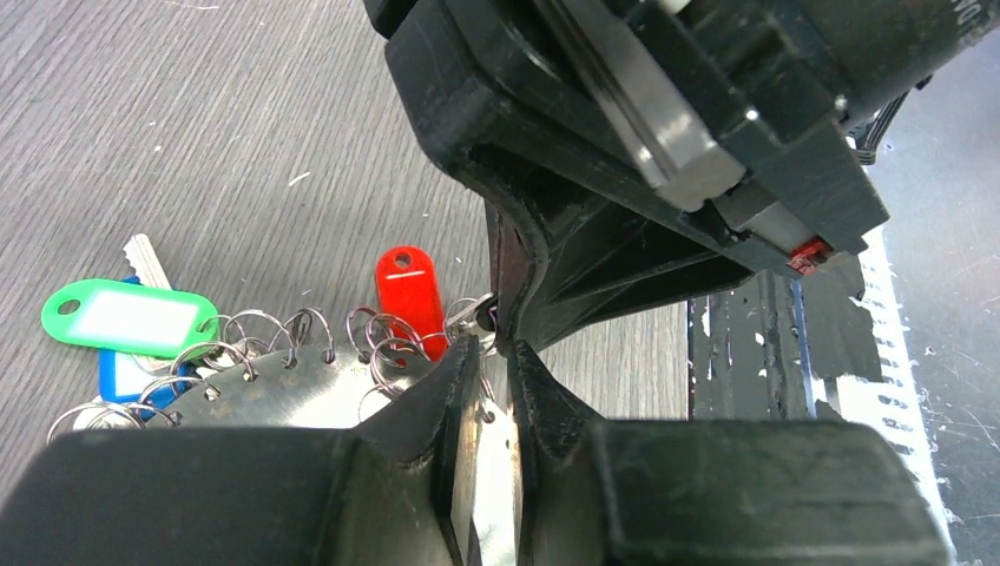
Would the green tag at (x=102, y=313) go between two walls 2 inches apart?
Yes.
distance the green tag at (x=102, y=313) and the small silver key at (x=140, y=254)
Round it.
1 inch.
